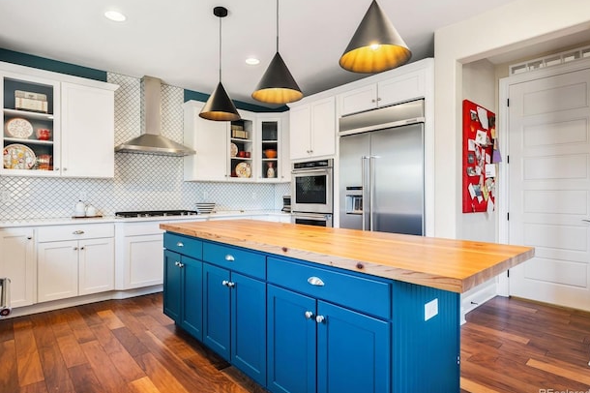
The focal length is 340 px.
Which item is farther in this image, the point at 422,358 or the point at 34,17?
the point at 34,17

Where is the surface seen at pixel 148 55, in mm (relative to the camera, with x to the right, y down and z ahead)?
(-1565, -1502, 3631)

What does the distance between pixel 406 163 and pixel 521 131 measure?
1.48 m

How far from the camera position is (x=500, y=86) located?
3.81m

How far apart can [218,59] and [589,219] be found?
4.08 metres

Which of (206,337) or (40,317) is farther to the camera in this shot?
(40,317)

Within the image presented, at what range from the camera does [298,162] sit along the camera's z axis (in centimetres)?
458

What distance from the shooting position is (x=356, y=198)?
380 centimetres

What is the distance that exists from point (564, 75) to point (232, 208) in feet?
14.3

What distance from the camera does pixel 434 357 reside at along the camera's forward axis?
4.91 ft

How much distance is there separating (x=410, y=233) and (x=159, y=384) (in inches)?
94.2

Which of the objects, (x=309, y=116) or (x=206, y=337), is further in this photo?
(x=309, y=116)

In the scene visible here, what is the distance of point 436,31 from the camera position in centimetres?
312

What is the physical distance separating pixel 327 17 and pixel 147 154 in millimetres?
2842

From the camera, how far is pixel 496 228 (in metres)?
3.88

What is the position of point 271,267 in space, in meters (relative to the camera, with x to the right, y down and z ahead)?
(-0.13, 0.38, 1.81)

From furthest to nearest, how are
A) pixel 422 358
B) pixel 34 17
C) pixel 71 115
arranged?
pixel 71 115
pixel 34 17
pixel 422 358

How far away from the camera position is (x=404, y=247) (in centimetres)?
165

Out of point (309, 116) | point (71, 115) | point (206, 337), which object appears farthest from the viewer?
point (309, 116)

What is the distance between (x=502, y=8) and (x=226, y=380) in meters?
3.40

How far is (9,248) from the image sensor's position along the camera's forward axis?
309 centimetres

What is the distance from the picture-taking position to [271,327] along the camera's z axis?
182 centimetres

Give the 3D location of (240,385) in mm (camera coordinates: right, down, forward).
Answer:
(-331, 1145, 2069)
